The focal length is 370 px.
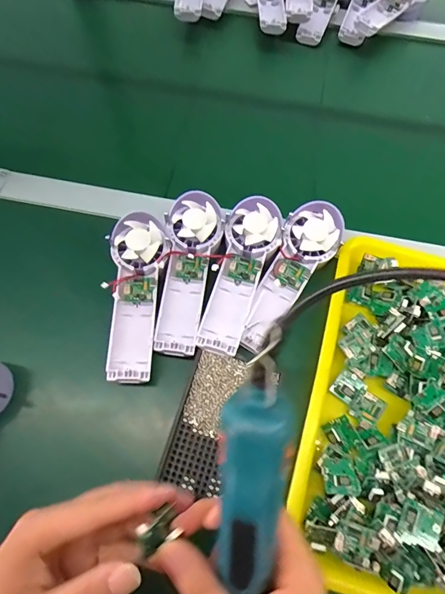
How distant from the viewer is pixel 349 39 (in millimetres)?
591

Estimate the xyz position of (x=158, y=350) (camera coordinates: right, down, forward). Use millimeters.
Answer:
(-63, 53, 363)

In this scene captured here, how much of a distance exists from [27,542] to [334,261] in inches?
14.16

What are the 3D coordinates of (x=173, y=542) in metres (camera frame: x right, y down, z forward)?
(-0.029, 0.146, 0.221)

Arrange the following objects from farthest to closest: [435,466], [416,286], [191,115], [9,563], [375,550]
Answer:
[191,115], [416,286], [435,466], [375,550], [9,563]

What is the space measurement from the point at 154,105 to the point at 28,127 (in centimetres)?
57.5

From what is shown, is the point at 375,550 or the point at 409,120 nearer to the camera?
the point at 375,550

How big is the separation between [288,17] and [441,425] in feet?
2.012

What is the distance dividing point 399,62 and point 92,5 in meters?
0.586

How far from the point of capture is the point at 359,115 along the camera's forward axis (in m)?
0.759

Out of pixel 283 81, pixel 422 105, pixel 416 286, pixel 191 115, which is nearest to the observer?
pixel 416 286

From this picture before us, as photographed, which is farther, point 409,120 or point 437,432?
point 409,120

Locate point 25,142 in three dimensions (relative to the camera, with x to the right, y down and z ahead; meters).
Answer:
(-0.257, -0.202, 0.485)

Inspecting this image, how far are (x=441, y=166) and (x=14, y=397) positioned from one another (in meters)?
0.975

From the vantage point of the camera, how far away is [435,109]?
2.579 feet

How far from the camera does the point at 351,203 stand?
2.927 ft

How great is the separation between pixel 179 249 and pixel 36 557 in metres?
0.290

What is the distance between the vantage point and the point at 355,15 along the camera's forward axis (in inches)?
22.87

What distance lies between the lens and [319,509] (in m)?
0.330

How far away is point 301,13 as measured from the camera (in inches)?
22.85

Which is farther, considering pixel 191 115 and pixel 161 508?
pixel 191 115

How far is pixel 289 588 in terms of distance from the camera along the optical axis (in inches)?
8.03

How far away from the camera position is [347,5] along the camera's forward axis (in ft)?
2.027
